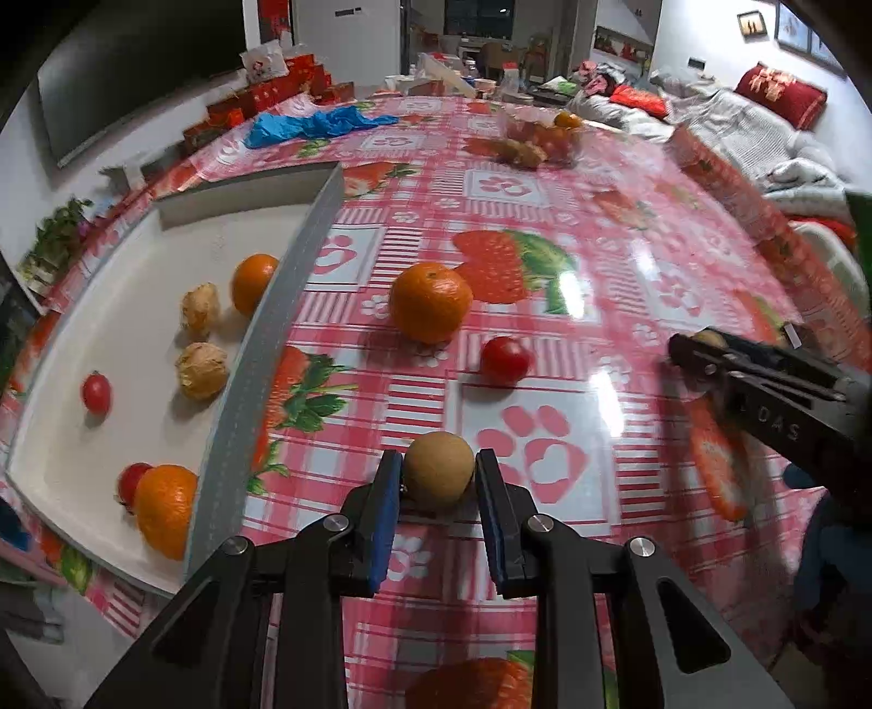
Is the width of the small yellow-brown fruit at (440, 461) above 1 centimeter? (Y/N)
Y.

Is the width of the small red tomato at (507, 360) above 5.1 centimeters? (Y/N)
N.

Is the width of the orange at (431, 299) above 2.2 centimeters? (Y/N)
Y.

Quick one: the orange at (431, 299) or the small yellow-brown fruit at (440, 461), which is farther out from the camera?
The orange.

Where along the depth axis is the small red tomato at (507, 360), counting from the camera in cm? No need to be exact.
14 centimeters.

